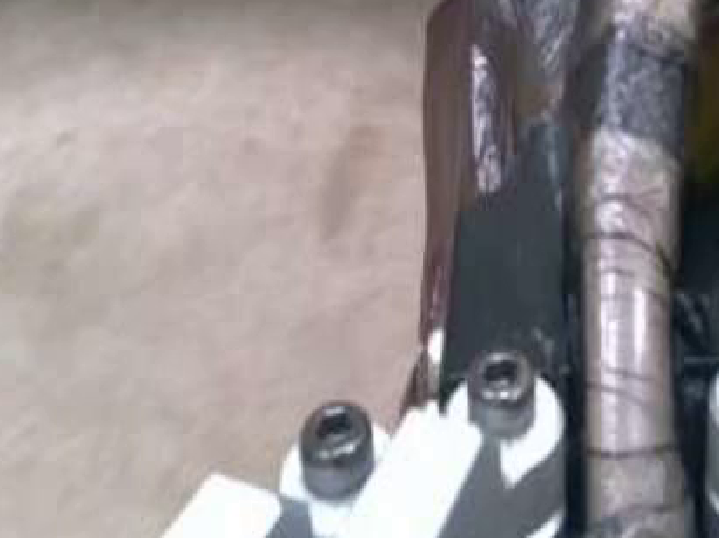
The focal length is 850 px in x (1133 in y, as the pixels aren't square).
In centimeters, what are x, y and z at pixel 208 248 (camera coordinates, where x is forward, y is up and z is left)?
(42.8, 0.9, 7.1)

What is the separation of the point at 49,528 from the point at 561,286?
0.321 metres

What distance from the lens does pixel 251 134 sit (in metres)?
0.449

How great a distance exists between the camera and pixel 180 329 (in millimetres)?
415

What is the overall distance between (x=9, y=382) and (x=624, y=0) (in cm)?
35.6

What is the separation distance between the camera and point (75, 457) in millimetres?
394

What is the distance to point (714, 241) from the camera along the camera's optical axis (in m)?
0.115

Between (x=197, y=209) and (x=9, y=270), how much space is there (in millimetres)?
86

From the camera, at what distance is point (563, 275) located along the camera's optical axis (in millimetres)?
111

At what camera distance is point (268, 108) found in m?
0.455

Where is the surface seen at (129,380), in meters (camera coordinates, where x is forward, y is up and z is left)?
(0.407, -0.036, 0.100)

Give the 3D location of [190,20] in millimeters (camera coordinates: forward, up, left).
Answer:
(482, 104, 92)

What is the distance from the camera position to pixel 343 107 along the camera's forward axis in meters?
0.452

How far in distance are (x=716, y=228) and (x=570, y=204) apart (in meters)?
0.023

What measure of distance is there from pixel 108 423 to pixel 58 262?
2.75 inches

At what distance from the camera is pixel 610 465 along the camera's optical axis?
9.8 cm

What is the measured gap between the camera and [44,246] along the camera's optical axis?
435 mm
